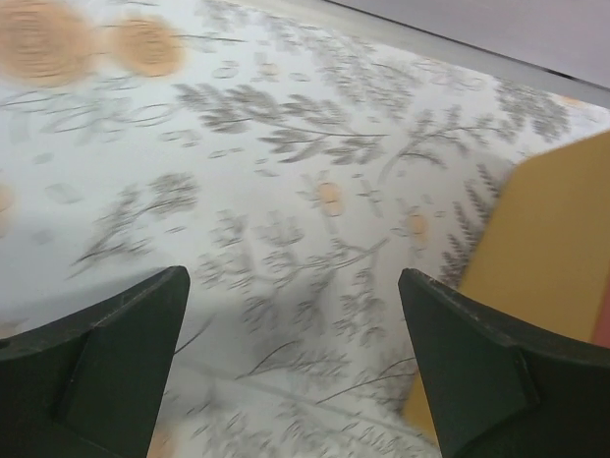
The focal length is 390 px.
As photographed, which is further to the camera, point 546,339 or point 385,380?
point 385,380

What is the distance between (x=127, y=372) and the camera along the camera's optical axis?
0.098 m

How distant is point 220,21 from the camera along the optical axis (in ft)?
0.597

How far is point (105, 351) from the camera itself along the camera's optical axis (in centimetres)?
8.7

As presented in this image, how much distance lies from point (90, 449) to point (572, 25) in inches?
14.57

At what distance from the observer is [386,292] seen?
0.658 ft

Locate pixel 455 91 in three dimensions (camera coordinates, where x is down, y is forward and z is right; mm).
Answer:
(-88, 249, 97)

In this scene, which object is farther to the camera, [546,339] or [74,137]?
[74,137]

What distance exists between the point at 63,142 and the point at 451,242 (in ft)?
0.658

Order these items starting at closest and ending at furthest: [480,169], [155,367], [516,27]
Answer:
1. [155,367]
2. [480,169]
3. [516,27]

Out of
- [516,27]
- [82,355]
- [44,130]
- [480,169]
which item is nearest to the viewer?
[82,355]

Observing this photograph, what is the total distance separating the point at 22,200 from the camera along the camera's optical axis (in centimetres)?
13.5

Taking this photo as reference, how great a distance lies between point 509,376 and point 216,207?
127mm

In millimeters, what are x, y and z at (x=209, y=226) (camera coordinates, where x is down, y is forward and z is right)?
(-1, 165, -41)

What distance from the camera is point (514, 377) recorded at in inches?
2.92

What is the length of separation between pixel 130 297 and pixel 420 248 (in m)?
0.157

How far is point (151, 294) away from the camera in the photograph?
0.114 m

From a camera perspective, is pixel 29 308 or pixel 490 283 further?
pixel 490 283

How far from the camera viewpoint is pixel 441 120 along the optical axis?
9.41 inches

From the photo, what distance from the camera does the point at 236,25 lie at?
18.5cm

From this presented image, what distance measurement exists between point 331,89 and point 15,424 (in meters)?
0.189

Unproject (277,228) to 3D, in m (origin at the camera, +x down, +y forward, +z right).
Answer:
(0.000, 0.178, -0.013)

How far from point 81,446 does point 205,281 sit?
85mm
